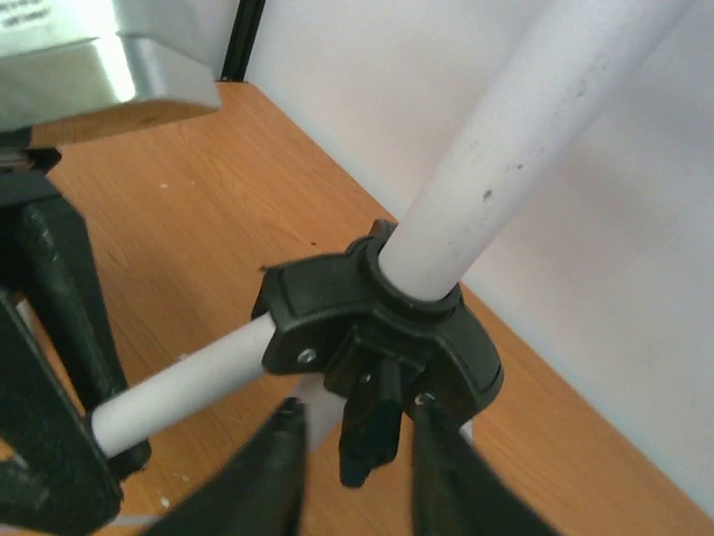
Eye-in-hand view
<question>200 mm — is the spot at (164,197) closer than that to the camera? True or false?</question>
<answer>false</answer>
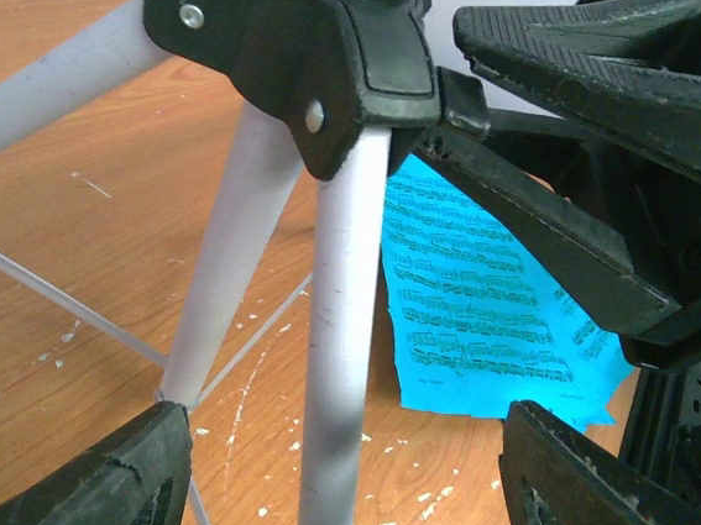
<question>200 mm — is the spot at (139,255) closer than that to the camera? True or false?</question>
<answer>false</answer>
